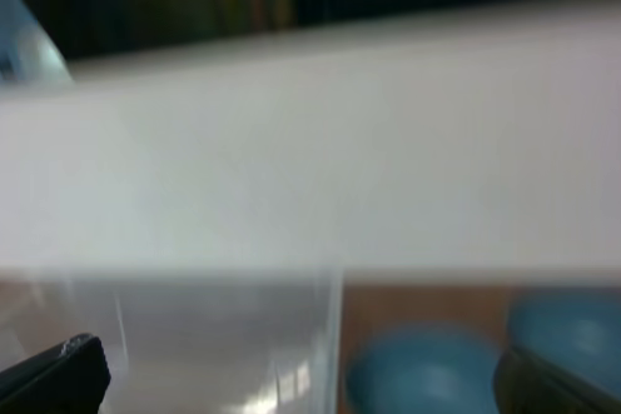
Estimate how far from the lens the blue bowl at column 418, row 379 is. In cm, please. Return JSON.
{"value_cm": 45.9}
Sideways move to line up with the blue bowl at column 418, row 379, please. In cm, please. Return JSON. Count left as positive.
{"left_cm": -13.9}
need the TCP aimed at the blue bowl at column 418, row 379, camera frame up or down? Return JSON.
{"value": "down"}
